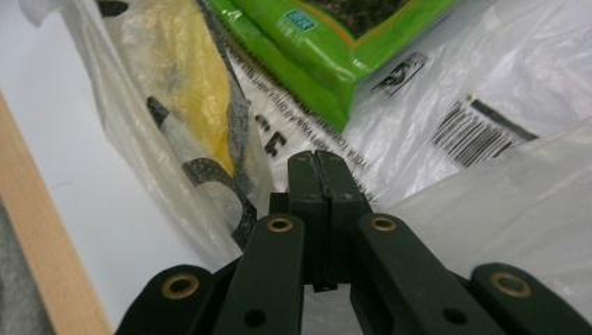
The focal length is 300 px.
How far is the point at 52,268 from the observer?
0.417 feet

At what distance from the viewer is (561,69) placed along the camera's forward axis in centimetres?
11.4

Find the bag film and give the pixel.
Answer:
(489, 203)

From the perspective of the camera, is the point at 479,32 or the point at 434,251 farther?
the point at 479,32

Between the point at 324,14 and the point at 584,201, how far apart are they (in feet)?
0.362

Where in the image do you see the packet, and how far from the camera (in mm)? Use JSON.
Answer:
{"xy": [328, 48], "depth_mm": 114}

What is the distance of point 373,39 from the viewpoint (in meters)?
0.113

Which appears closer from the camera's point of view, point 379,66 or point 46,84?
point 379,66

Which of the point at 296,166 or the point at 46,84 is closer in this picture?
the point at 296,166

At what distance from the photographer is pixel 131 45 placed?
0.156 meters

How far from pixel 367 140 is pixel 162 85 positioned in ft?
0.303

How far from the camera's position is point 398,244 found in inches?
2.51

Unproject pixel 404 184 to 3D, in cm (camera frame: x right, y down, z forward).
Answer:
(3.8, 0.6, 10.7)

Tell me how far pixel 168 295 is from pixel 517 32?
0.507 feet

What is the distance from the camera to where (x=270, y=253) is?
0.061 m

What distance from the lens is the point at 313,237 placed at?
79mm

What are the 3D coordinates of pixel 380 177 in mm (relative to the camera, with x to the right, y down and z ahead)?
(31, 4, 109)

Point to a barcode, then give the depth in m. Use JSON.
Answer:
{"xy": [474, 129], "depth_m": 0.111}

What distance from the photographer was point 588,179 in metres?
0.097

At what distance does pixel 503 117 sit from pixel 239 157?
97 mm
